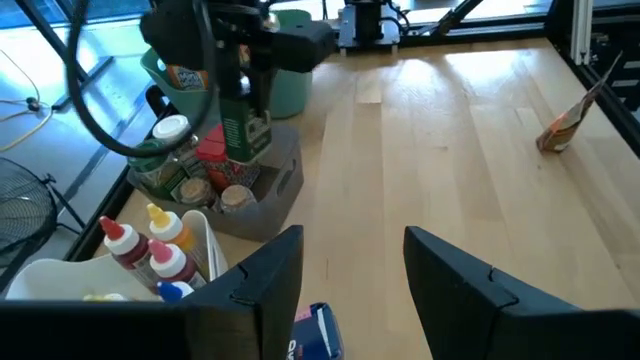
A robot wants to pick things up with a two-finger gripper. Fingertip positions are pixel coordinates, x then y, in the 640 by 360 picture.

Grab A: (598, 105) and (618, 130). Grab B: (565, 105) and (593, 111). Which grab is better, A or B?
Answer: B

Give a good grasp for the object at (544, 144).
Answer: [[574, 94], [590, 117]]

